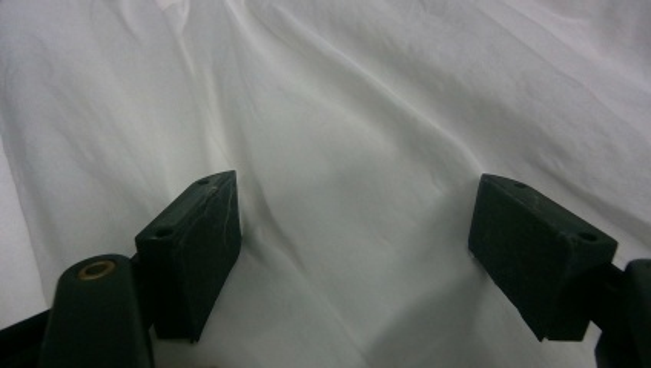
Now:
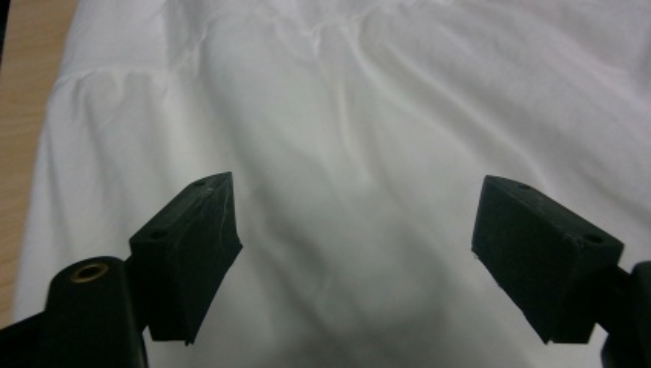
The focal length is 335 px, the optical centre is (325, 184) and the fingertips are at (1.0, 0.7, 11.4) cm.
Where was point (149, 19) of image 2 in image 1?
out of view
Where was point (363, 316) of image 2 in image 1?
out of view
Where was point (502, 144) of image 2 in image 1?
[429, 130]
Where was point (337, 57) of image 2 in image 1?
[203, 29]
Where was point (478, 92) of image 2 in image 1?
[397, 61]
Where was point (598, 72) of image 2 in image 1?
[552, 25]
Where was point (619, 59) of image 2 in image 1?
[579, 5]
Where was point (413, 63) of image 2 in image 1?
[313, 28]
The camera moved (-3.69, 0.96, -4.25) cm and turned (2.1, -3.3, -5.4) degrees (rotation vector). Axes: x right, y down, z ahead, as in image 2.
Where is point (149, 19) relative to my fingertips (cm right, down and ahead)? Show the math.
Same point in image 1: out of view, so can't triangulate
Estimated depth ≈ 22.6 cm
Right of the camera ≈ -12.0 cm
Down from the camera ≈ -11.3 cm
Offset = (right, down, depth) - fingertips = (-12.0, -11.3, 22.6) - (1.0, 0.7, 11.4) = (-13.0, -12.0, 11.2) cm
Would the fingertips close on that exact spot? no
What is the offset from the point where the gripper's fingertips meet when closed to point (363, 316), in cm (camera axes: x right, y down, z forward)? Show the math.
Same point in image 1: out of view, so can't triangulate
Estimated depth ≈ 12.4 cm
Right of the camera = (x - centre x) × depth / focal length = (363 - 325) × 12.4 / 335 = 1.4 cm
Down from the camera = (y - centre y) × depth / focal length = (316 - 184) × 12.4 / 335 = 4.9 cm
Offset = (right, down, depth) - fingertips = (1.4, 4.9, 12.4) - (1.0, 0.7, 11.4) = (0.4, 4.2, 1.0) cm
Would the fingertips close on that exact spot? no
